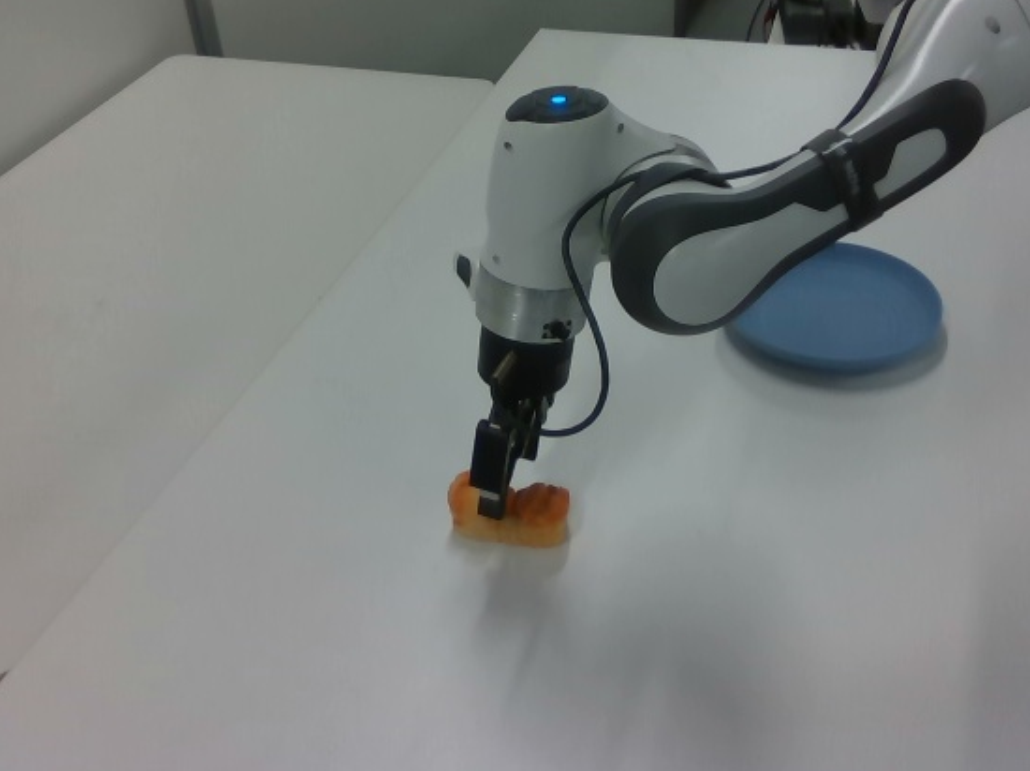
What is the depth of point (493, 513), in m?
0.925
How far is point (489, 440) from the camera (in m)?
0.874
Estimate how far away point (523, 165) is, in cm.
78.4
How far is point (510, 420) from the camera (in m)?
0.896
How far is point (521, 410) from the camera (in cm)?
89.8
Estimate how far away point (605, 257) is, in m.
0.847
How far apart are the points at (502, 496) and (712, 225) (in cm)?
30.8
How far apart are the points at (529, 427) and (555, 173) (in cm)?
22.6
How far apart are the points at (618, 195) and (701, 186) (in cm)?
6.4
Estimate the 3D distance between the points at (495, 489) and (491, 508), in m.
0.039
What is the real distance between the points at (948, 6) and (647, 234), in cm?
25.0
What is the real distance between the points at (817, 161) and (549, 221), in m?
0.183
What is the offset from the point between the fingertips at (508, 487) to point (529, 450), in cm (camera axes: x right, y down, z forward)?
1.9, -2.9, 2.7
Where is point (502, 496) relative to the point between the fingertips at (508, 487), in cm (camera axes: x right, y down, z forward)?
-0.6, 0.0, -5.6
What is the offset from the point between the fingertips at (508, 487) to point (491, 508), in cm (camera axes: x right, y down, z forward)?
-1.5, 0.9, -5.6
